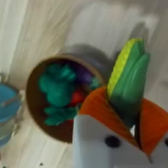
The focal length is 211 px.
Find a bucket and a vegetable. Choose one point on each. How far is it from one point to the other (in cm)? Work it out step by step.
Bucket: at (32, 96), depth: about 33.8 cm
Vegetable: at (129, 79), depth: about 17.6 cm
Gap across the image: about 11.2 cm
Depth gap = 33.8 - 17.6 = 16.2 cm
Total distance = sqrt(gap across the image^2 + depth gap^2) = sqrt(11.2^2 + 16.2^2) = 19.7 cm
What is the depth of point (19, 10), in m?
0.41
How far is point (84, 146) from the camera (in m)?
0.13
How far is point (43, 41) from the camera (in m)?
0.41
